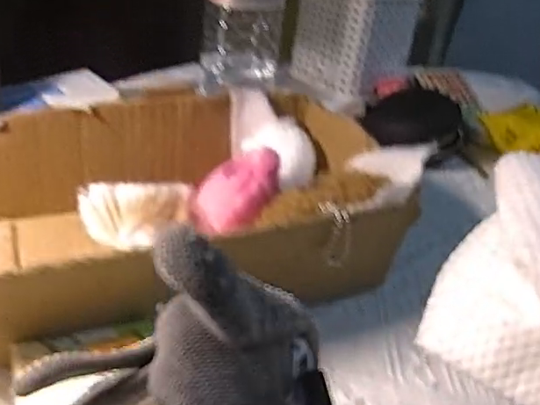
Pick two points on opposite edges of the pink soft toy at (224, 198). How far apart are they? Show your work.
Actual size ≈ 5.1 cm
Endpoints: (192, 215), (276, 173)
Size in the image = √((276 - 192)² + (215 - 173)²) = 94 px
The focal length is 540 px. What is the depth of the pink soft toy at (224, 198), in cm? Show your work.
Depth = focal length × actual size / size in the image = 540 × 5.1 / 94 = 29.3 cm
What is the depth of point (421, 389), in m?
0.252
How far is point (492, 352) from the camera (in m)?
0.151
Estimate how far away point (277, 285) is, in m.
0.261
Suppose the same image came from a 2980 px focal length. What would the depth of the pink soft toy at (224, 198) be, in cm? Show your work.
Depth = focal length × actual size / size in the image = 2980 × 5.1 / 94 = 161.7 cm
